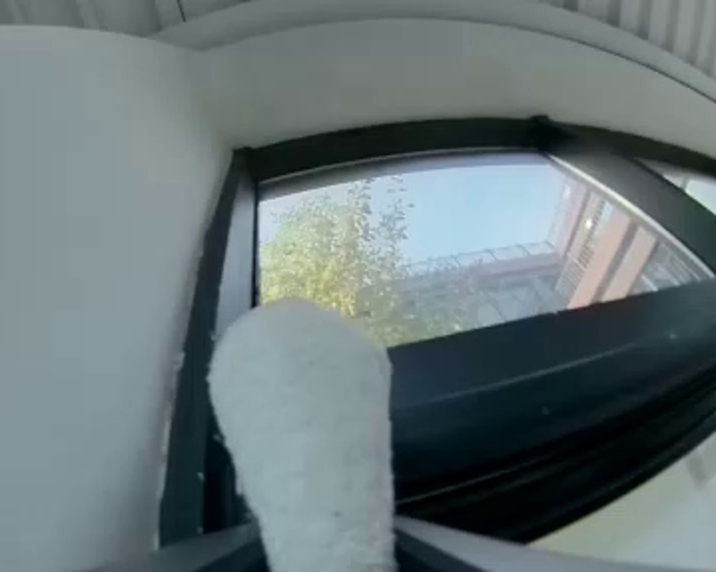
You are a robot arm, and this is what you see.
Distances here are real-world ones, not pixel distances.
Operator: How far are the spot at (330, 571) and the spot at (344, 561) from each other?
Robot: 0.5cm.
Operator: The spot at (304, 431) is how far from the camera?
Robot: 7.8cm.
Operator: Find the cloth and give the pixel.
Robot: (318, 505)
